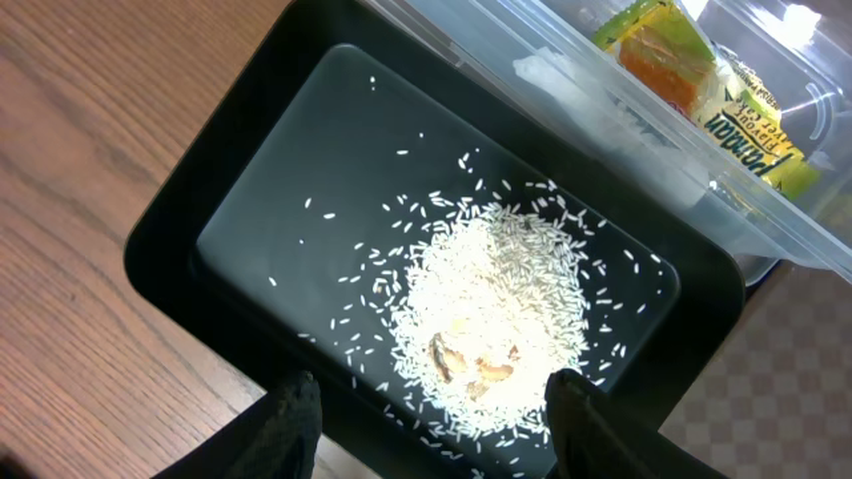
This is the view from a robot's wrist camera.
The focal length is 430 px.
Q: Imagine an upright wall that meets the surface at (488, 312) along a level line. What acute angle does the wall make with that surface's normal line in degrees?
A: 3
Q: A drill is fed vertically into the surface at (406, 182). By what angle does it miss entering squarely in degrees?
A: 0
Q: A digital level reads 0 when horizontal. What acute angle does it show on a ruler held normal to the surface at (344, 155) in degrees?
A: 90
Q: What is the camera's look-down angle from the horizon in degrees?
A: 86
